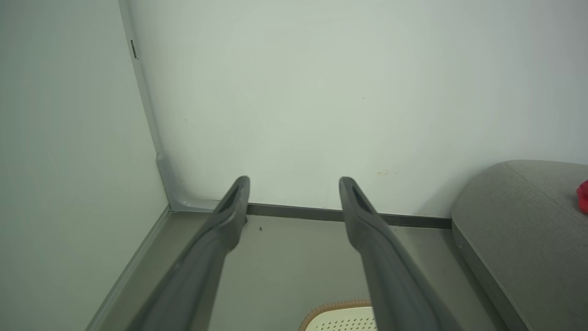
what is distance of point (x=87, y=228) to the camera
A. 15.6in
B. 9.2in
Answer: A
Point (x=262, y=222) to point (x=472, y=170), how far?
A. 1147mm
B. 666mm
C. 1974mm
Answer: B
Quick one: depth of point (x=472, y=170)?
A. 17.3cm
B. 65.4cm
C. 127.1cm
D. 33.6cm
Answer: B
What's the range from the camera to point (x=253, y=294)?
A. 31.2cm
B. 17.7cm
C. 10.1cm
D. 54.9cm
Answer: D
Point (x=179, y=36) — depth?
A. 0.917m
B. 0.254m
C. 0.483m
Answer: C
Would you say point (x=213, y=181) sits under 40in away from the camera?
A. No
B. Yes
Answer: B
